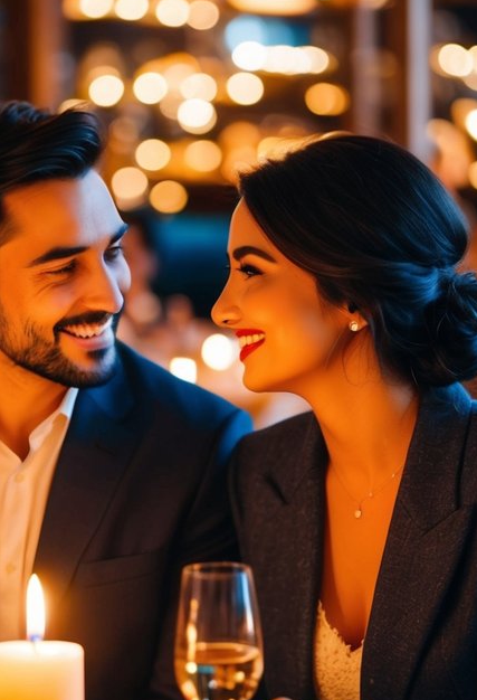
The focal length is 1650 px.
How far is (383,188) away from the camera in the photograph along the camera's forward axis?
199 cm

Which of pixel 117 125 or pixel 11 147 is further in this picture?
pixel 117 125

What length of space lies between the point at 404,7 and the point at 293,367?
13.0 ft

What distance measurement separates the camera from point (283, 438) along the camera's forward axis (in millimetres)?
2110

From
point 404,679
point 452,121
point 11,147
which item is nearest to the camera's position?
point 404,679

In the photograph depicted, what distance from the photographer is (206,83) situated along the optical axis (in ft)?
27.6

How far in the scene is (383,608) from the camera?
185 centimetres

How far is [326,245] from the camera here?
1983 mm

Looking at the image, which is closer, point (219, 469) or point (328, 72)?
point (219, 469)

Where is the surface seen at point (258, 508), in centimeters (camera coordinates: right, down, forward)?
(3, 20, 207)

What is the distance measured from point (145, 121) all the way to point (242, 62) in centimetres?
66

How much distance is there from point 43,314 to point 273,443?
1.14 feet

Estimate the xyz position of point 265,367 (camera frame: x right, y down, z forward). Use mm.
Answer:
(33, 21, 2008)

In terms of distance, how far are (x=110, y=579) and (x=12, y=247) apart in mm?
463

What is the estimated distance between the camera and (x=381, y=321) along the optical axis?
78.2 inches

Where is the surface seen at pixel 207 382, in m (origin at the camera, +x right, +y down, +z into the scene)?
(-0.08, 0.08, 4.20)

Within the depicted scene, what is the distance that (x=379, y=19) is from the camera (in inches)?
319

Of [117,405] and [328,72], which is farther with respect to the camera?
[328,72]

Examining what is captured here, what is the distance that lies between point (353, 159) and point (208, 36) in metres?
6.98

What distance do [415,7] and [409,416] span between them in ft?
13.0

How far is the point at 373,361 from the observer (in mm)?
2020

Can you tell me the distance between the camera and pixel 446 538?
1842 mm

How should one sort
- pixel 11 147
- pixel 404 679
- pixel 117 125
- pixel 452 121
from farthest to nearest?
pixel 452 121 > pixel 117 125 > pixel 11 147 > pixel 404 679
